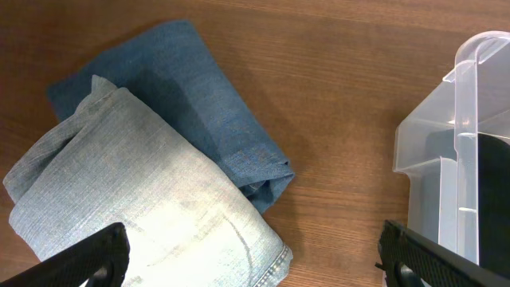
> How would the gripper need to translate, in its own coordinates, for its tips to touch the container located at column 463, row 111? (Unit: cm) Format: JSON Use signs: + is right and down and forward.
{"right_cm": 14.7, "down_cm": -1.4, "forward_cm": 10.2}
> In the tool frame, what is the left/right and up/down move toward the blue cloth located at column 162, row 64? (Unit: cm) Format: JSON Positive means right and down.
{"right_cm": -10.5, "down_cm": -2.5}
> gripper pushed 10 centimeters where it points... still short of the blue cloth located at column 162, row 64? Format: JSON
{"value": true}
